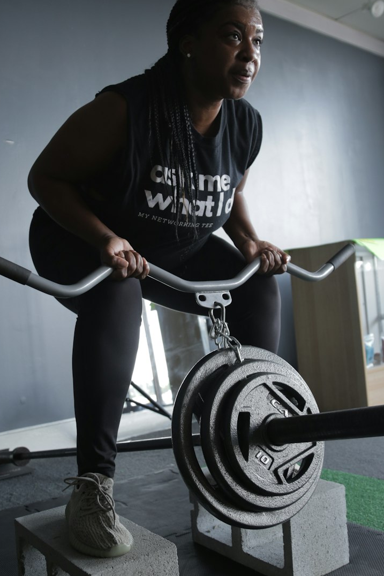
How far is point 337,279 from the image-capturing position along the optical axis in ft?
9.72

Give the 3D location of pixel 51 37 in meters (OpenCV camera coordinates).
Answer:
(-0.66, -1.18, 2.73)

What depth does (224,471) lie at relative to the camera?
3.00 feet

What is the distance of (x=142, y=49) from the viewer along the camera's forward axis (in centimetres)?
307

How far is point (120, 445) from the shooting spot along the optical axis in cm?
160

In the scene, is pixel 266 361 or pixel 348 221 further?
pixel 348 221

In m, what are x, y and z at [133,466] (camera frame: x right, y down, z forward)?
(-0.22, 0.68, 2.28)

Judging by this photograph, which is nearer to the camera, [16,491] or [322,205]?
[16,491]

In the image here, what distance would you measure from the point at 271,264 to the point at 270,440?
0.45 metres

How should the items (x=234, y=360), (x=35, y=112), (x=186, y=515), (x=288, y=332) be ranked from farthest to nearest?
(x=288, y=332)
(x=35, y=112)
(x=186, y=515)
(x=234, y=360)

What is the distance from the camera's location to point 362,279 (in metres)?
2.97

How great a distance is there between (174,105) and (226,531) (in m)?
1.02

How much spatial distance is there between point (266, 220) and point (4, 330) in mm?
1742

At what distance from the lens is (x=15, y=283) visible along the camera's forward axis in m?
2.53

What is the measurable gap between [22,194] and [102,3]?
1.12 metres

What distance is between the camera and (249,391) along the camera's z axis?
3.11 ft

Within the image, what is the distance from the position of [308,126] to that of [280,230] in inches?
32.0

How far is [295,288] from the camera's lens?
10.6 feet

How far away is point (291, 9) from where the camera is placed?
392cm

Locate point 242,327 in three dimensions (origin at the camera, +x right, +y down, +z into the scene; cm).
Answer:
(11, 9, 129)

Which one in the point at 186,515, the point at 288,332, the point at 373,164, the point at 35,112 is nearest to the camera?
the point at 186,515

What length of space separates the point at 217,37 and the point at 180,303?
1.84 feet

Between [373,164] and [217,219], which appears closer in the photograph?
[217,219]
